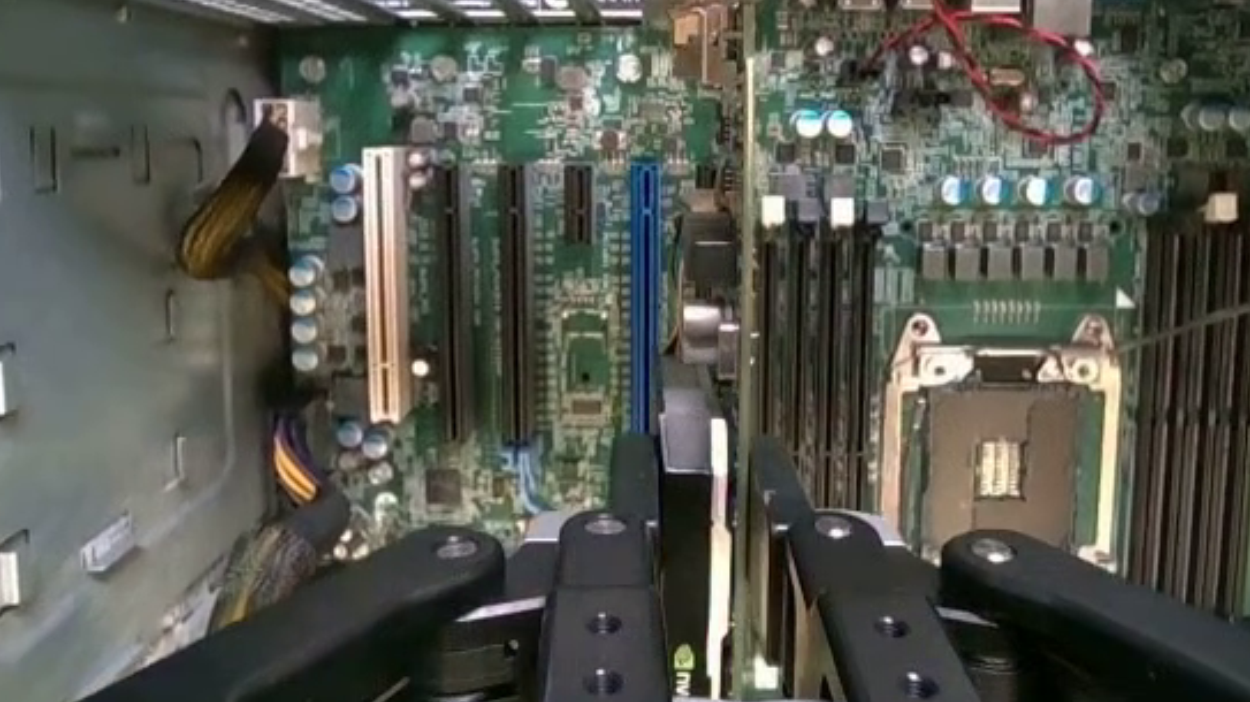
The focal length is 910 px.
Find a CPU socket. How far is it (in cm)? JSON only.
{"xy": [1002, 445], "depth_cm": 29.1}
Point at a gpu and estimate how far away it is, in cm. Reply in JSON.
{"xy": [689, 571], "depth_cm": 13.7}
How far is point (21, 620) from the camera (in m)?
0.18
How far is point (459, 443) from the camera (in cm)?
29.5
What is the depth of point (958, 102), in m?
0.28
